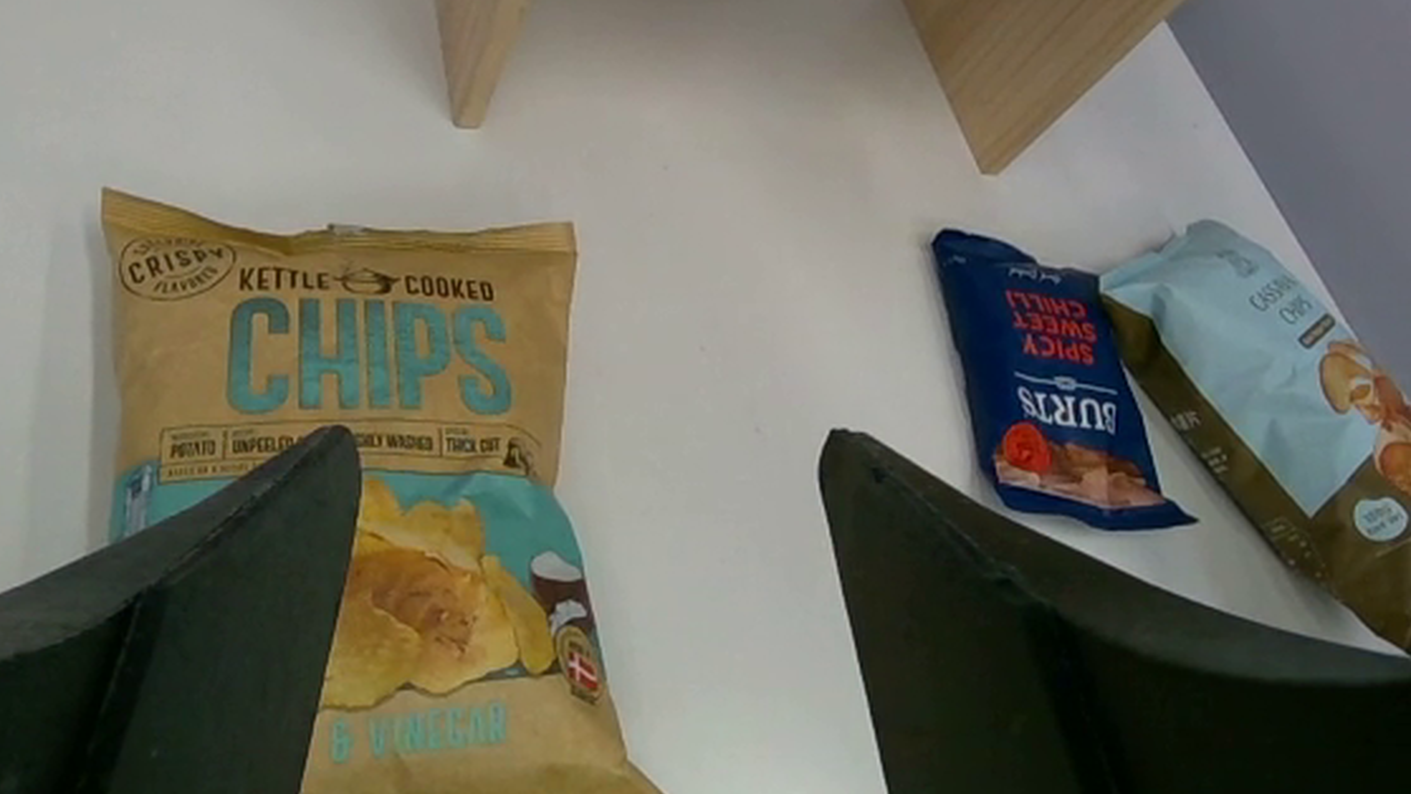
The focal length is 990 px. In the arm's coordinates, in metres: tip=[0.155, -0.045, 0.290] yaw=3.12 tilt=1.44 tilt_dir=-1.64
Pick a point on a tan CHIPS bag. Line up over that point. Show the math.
Tan CHIPS bag: at (464, 726)
Going straight down, the gripper lands at: (378, 724)
Gap right in the image ≈ 0.029 m
Gap up in the image ≈ 0.002 m
Image right, in the arm's axes = (cos(yaw), sin(yaw)) = (cos(3.12), sin(3.12)) = (-1.000, 0.022)
Image up, in the arm's axes = (-sin(yaw), cos(yaw)) = (-0.022, -1.000)
Move = gap right × image right + gap up × image up = 0.029 × (-1.000, 0.022) + 0.002 × (-0.022, -1.000) = (-0.029, -0.001) m
Goal = tip + move = (0.155, -0.045) + (-0.029, -0.001) = (0.126, -0.046) m
Length of the move = √((-0.029)² + (-0.001)²) = 0.029 m
Lined up to begin with (within 0.02 m)? 0.029 ≥ 0.02, so no
